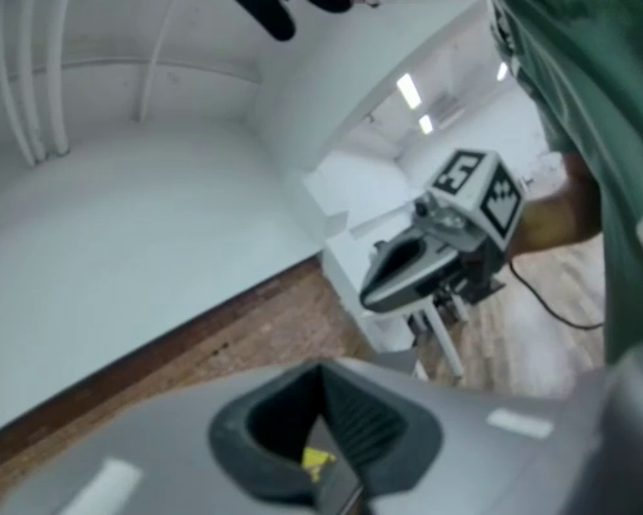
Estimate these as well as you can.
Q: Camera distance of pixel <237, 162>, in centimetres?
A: 144.1 centimetres
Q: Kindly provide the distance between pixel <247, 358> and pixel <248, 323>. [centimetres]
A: 20.9 centimetres
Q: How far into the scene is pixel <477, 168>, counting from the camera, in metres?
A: 0.132 metres
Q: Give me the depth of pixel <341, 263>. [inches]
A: 63.5 inches
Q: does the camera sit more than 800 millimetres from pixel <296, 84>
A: yes
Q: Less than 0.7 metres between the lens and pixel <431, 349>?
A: no
